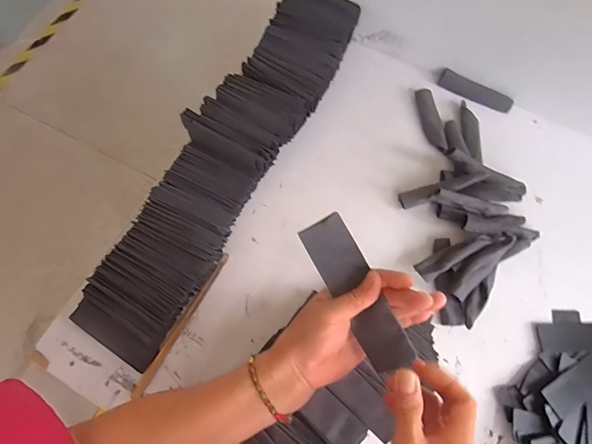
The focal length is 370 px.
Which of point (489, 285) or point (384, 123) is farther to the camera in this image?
point (384, 123)

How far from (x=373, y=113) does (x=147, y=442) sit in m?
0.69

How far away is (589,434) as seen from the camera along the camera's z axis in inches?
21.37

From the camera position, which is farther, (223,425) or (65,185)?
(65,185)

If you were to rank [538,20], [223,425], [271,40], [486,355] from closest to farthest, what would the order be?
[223,425]
[486,355]
[271,40]
[538,20]

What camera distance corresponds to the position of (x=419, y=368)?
34.5 centimetres

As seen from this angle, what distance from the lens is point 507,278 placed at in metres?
0.65

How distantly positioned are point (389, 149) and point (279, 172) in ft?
0.75

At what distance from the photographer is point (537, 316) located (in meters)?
0.63

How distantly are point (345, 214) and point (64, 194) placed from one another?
125.6cm

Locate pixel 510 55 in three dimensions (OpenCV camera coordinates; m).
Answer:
(0.506, -0.392, 0.879)

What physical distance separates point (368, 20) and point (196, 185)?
56.1 cm

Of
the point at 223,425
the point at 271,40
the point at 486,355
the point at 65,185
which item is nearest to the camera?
the point at 223,425

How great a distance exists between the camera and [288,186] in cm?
72.3

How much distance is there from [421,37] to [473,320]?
2.181ft

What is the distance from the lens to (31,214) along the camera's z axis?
146.8cm

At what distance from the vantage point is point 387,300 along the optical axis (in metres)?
0.34

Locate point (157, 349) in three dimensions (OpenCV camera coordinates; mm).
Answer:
(-227, 210, 609)

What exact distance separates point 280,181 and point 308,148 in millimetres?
95

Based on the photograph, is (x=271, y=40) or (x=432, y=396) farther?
(x=271, y=40)

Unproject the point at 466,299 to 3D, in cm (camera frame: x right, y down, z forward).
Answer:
(28.9, 13.0, 62.5)

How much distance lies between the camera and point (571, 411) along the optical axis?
22.02 inches

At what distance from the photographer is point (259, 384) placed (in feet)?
1.09
